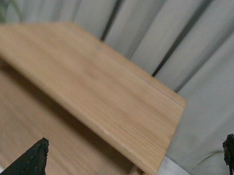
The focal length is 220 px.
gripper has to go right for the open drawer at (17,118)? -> no
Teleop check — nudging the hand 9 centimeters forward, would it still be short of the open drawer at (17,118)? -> yes
